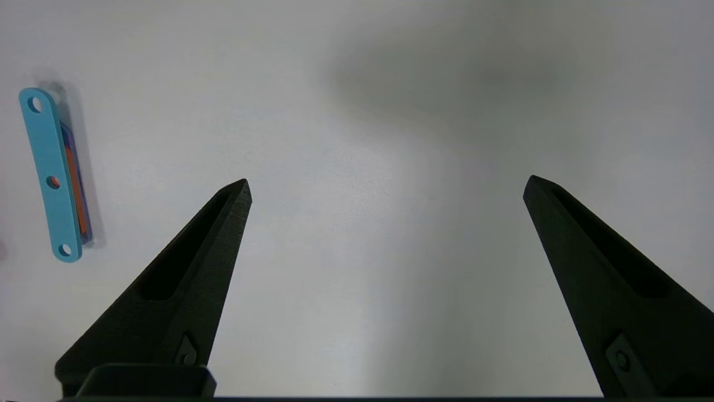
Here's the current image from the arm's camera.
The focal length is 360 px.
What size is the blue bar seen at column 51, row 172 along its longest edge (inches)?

roughly 4.6 inches

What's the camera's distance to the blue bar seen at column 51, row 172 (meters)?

roughly 0.235 meters

